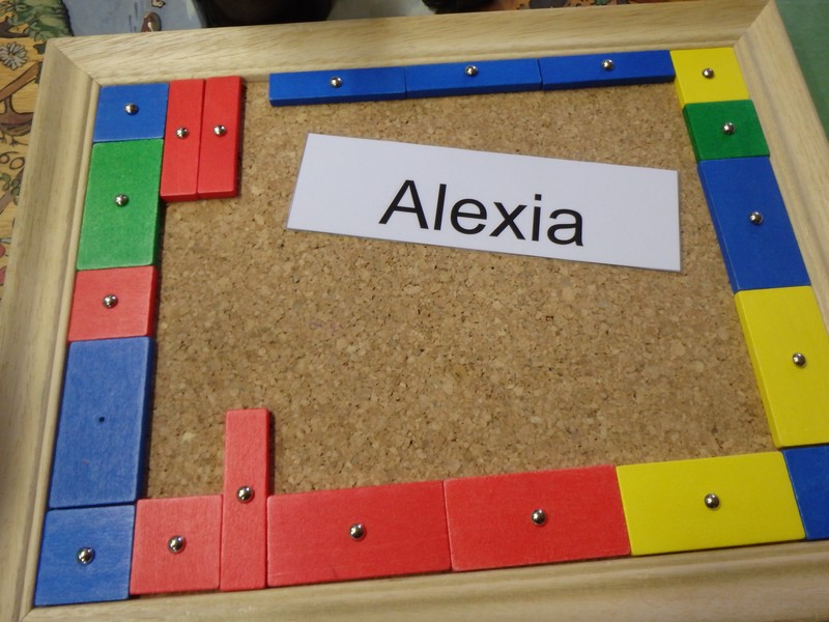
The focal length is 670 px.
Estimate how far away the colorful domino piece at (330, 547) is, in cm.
19.1
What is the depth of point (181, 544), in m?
0.19
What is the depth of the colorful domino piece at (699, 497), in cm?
19.4
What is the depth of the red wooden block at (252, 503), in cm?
19.4
